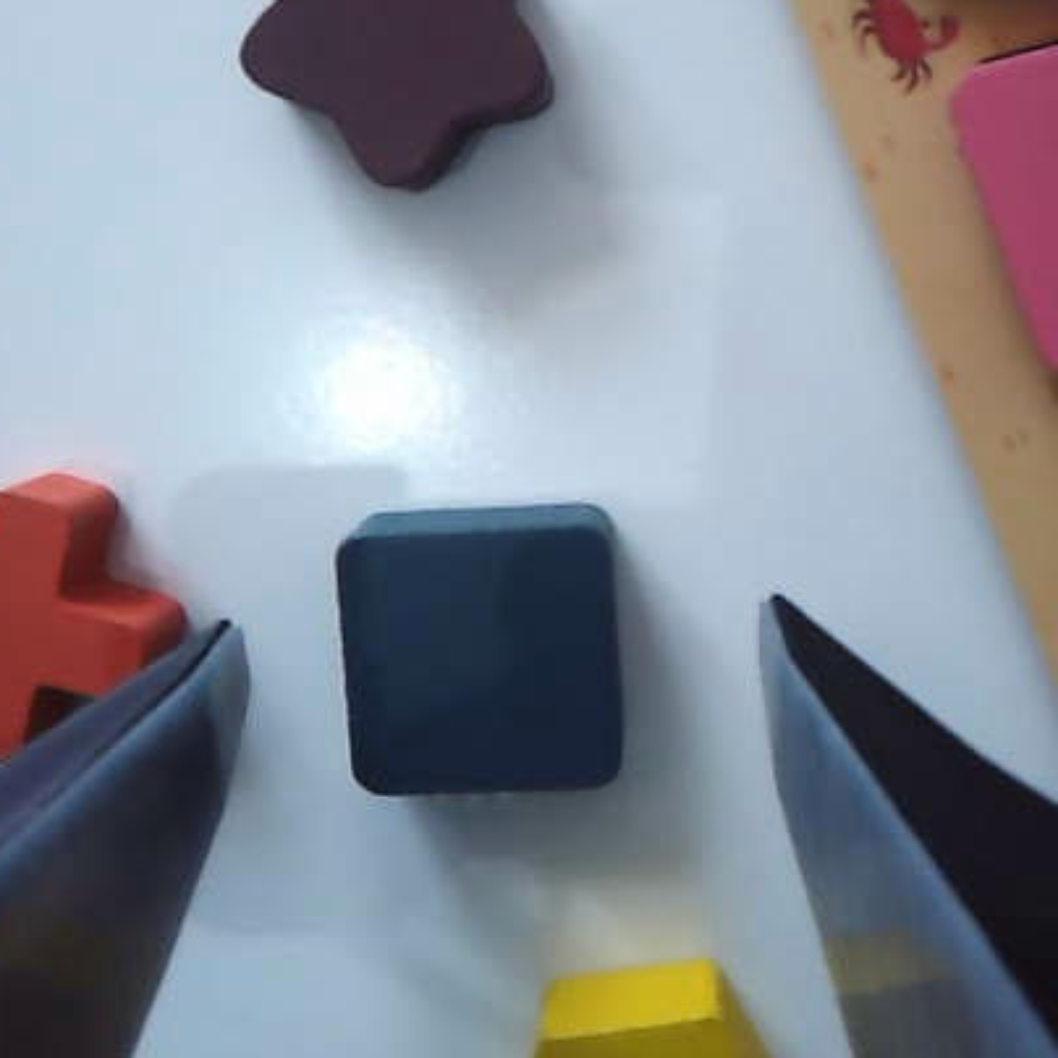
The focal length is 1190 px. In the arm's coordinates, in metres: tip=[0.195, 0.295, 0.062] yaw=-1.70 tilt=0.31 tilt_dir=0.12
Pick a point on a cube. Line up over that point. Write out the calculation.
Cube: pixel (477, 611)
Spot straight below the gripper: (500, 637)
Gap right in the image ≈ -0.002 m
Gap up in the image ≈ 0.003 m
Image right, in the arm's axes = (cos(yaw), sin(yaw)) = (cos(-1.70), sin(-1.70)) = (-0.129, -0.992)
Image up, in the arm's axes = (-sin(yaw), cos(yaw)) = (0.992, -0.129)
Move = gap right · image right + gap up · image up = -0.002 · (-0.129, -0.992) + 0.003 · (0.992, -0.129) = (0.003, 0.002) m
Target = tip + move = (0.195, 0.295) + (0.003, 0.002) = (0.198, 0.297) m
Length of the move = √(0.003² + 0.002²) = 0.004 m
Lined up before moving (within 0.02 m)? 0.004 < 0.02, so yes
